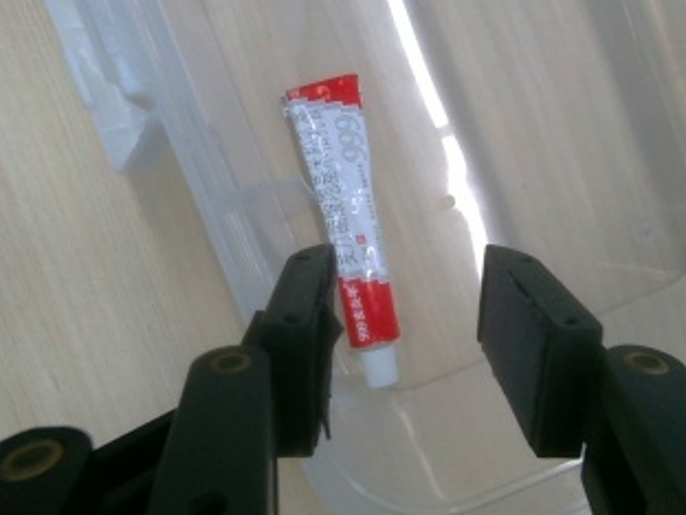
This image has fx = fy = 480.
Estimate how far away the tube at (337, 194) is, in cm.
19.9
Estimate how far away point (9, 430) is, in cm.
21.0
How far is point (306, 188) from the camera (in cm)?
21.1
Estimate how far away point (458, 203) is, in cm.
21.4
